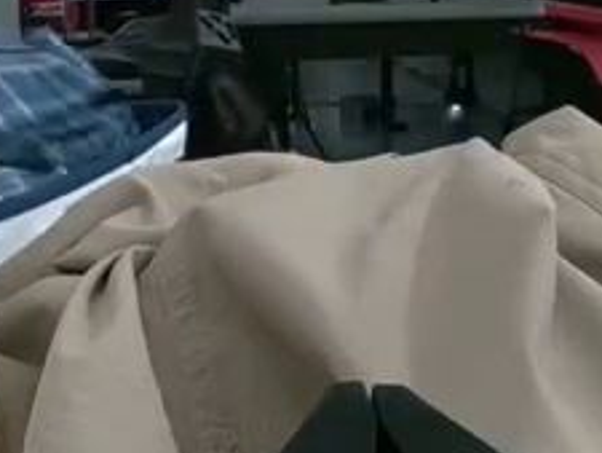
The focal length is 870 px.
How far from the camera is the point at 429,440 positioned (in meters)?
0.086

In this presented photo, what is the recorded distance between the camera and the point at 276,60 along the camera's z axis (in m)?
1.188

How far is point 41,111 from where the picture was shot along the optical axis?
1.771 ft

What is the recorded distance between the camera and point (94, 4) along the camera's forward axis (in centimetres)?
291.8

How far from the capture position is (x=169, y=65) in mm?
674

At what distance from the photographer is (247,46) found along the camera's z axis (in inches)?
46.14

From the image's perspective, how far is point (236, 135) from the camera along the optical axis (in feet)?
2.392

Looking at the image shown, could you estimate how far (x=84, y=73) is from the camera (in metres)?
0.586
